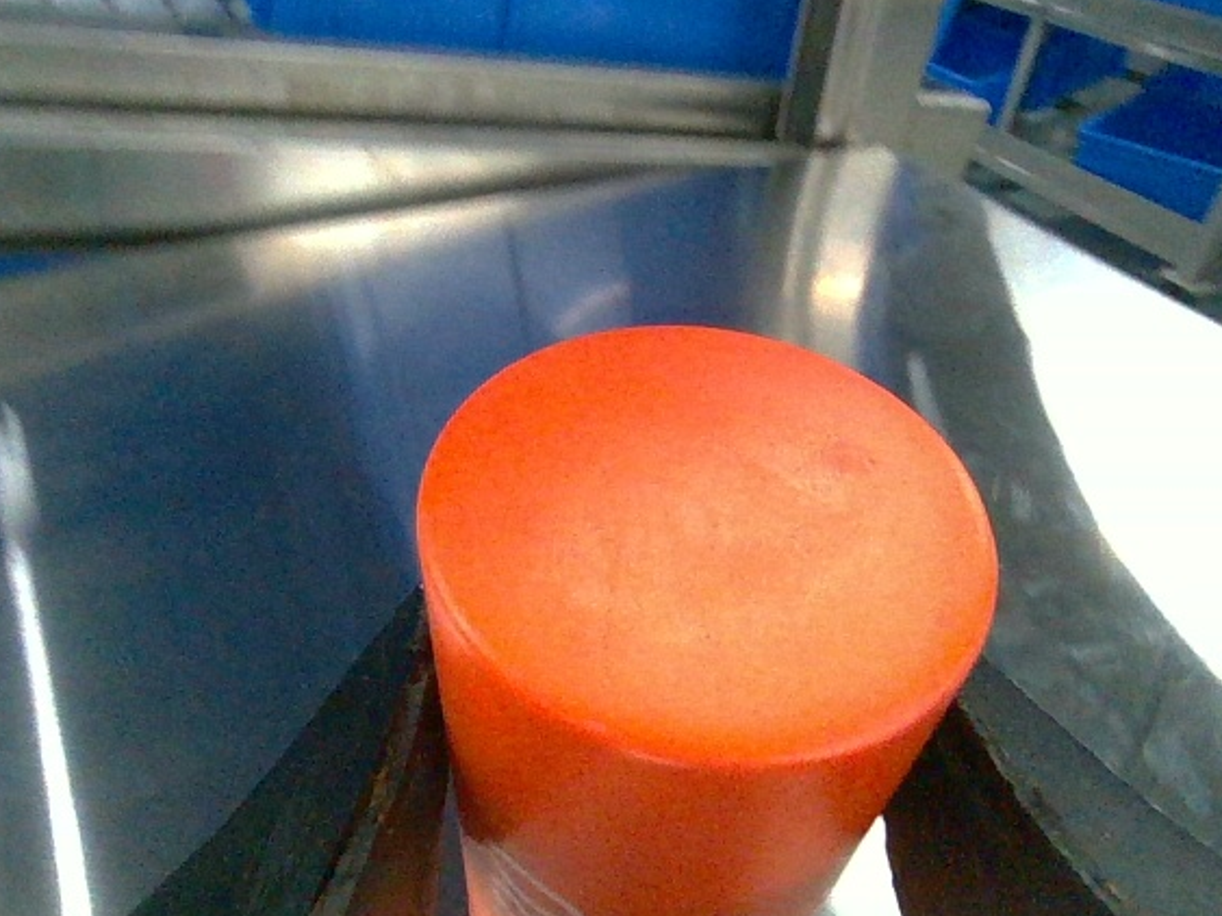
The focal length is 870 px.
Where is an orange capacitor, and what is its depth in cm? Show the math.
Location: (708, 558)
Edges: (430, 624), (988, 624)
Span in the image = 988 - 430 = 558 px
Real span ≈ 4.3 cm
Distance = focal length × real span / span in the image = 870 × 4.3 / 558 = 6.7 cm
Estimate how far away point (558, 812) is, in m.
0.066
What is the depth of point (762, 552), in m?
0.066
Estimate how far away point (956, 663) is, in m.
0.063
